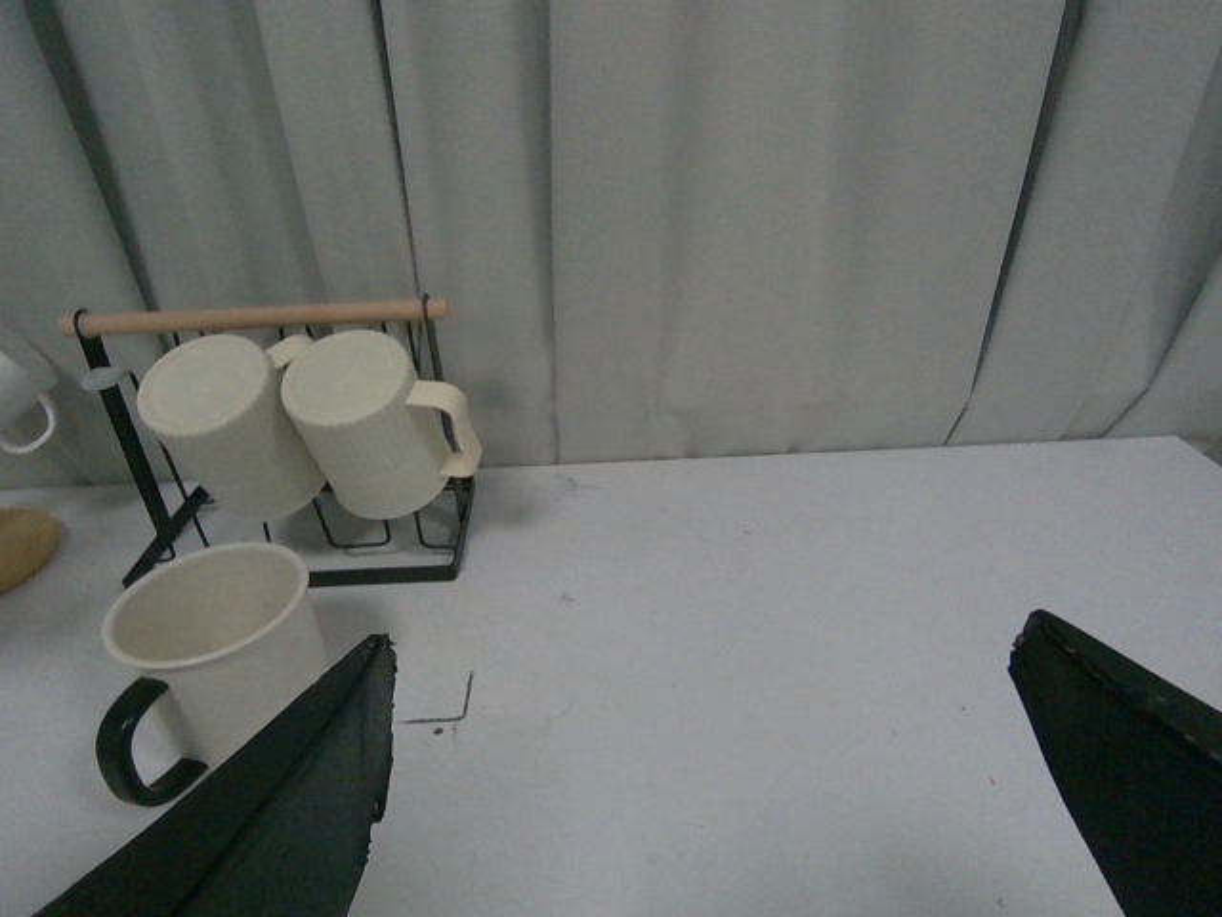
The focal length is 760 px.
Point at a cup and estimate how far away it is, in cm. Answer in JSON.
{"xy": [367, 419], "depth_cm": 42.3}
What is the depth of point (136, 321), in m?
0.479
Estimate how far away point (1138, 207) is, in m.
0.520
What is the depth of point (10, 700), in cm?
43.8
